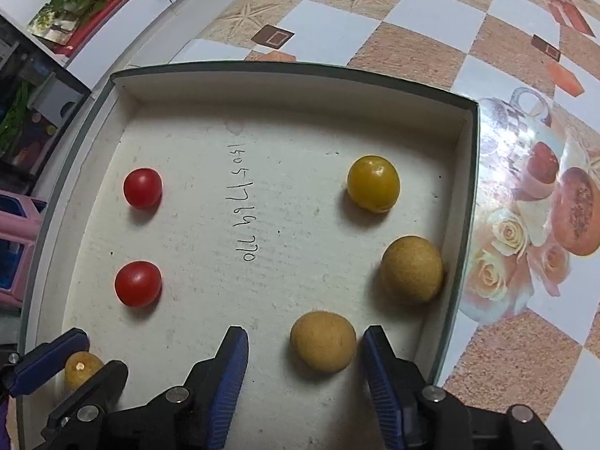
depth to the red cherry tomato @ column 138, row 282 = 13.1 cm
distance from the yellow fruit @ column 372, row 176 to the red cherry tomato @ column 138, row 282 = 11.4 cm
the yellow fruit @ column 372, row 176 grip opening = 2.3 cm
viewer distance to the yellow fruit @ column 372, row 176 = 12.1 cm
